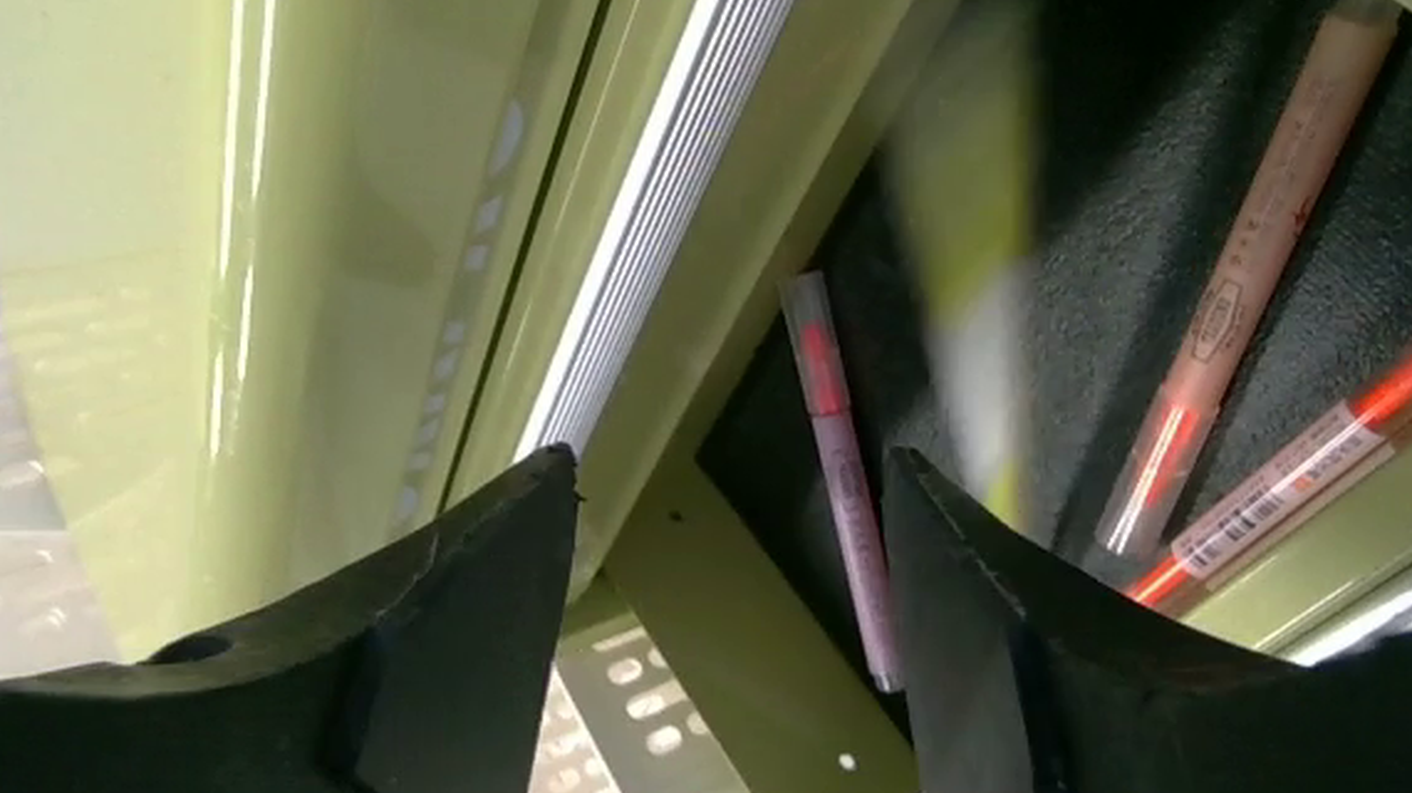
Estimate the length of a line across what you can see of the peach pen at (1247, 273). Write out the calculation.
True size ≈ 1.1 cm
Edges: (1218, 260), (1274, 285)
Size in the image = √((1274 − 1218)² + (285 − 260)²) = 61 px
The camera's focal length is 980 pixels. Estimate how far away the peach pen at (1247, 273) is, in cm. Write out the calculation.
Depth = focal length × true size ÷ size in the image = 980 × 1.1 ÷ 61 = 17.7 cm
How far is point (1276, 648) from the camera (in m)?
0.14
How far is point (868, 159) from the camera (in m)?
0.25
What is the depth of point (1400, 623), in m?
0.13
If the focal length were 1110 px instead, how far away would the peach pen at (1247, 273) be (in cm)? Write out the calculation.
Depth = focal length × true size ÷ size in the image = 1110 × 1.1 ÷ 61 = 20.0 cm
